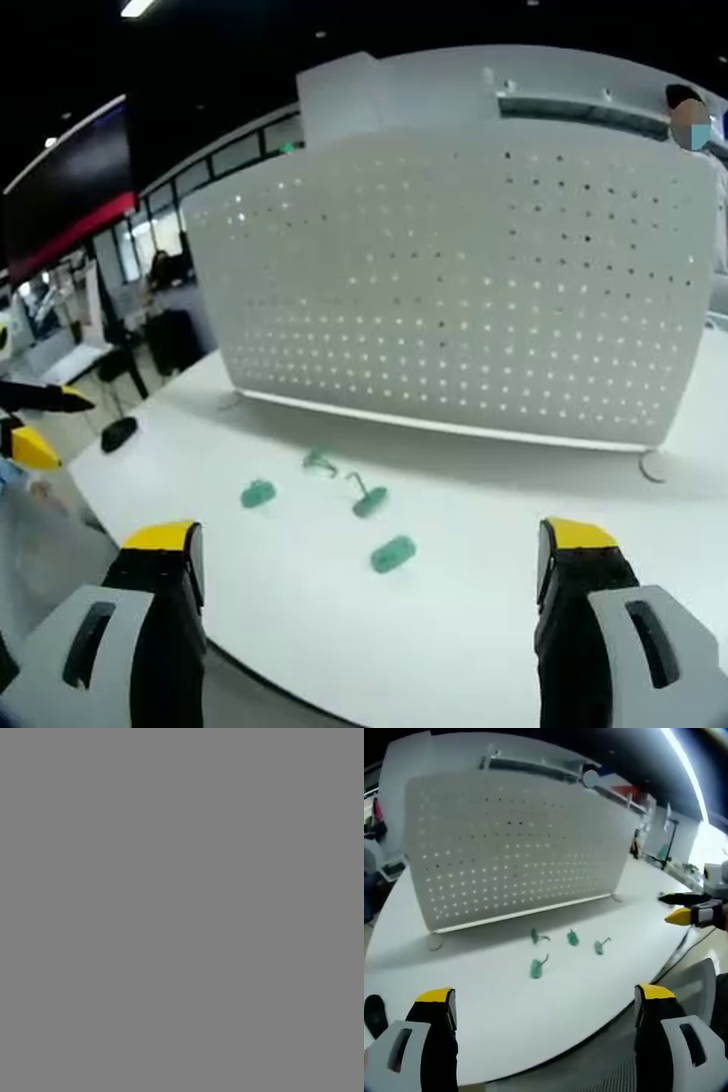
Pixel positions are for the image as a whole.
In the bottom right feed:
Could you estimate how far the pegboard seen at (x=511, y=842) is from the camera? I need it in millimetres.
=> around 328 mm
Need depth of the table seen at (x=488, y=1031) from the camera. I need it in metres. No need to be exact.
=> around 0.20 m
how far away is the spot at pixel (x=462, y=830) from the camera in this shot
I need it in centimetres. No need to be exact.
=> around 26 cm
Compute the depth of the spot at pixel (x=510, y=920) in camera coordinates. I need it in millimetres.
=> around 440 mm
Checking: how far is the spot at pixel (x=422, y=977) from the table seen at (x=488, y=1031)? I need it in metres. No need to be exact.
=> around 0.18 m
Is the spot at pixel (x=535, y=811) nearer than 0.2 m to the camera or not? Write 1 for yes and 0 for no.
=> 0
